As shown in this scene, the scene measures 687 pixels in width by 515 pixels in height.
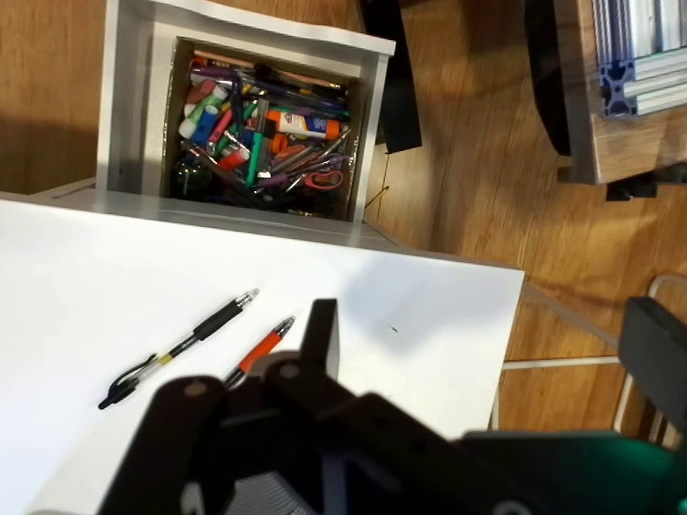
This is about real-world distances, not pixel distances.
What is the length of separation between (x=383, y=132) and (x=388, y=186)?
18.3 cm

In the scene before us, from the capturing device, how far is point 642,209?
1.358 metres

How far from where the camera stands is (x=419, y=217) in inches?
48.88

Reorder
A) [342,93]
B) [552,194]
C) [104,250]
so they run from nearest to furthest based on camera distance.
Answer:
[104,250] < [342,93] < [552,194]

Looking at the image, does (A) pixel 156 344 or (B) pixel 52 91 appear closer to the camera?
(A) pixel 156 344

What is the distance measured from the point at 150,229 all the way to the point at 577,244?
1215 millimetres

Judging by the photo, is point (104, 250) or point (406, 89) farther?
point (406, 89)

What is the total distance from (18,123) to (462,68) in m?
0.905

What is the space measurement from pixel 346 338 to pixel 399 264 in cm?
7.6

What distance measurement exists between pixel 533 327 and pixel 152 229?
121.0 centimetres

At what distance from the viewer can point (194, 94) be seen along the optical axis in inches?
27.48

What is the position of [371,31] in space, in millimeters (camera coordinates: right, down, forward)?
(54, -438, 1015)

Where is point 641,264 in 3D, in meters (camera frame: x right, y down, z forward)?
(0.826, 0.019, 1.403)

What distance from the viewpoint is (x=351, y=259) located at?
0.426m

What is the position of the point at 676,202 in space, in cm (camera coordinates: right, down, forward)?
(90.7, -14.9, 137.2)

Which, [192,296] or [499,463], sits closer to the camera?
[499,463]

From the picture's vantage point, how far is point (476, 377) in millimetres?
465

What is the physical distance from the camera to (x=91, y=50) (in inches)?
40.21

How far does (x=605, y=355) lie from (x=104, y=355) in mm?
1403

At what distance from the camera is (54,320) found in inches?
15.53

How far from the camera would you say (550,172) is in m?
1.276

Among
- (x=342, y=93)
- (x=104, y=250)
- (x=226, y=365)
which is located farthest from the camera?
(x=342, y=93)

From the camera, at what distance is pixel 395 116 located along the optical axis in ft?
3.382
